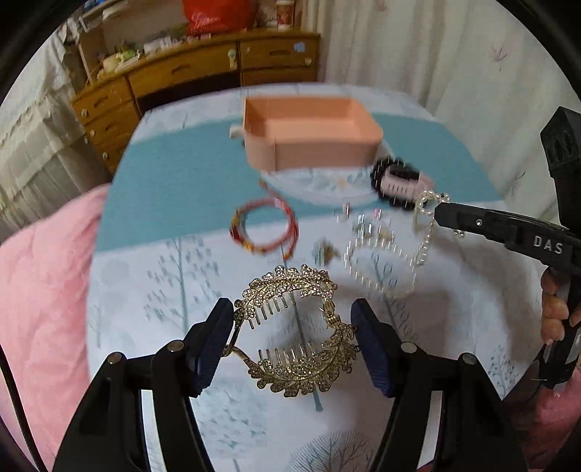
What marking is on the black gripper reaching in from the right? The white number 838
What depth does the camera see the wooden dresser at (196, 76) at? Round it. around 68 cm
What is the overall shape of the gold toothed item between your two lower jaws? A round, open ring
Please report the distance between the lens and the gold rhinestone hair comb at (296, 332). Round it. around 18 cm
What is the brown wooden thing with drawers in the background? A dresser or cabinet
